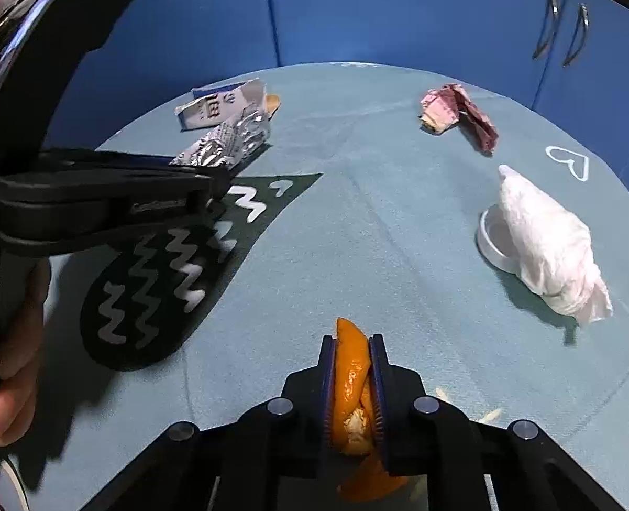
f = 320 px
Looking through the camera, pixel (x=114, y=188) is about 8.0 cm away.
Looking through the camera, pixel (x=382, y=127) is about 21.9 cm away.
Looking through the camera, pixel (x=554, y=430) is about 9.4 cm away.
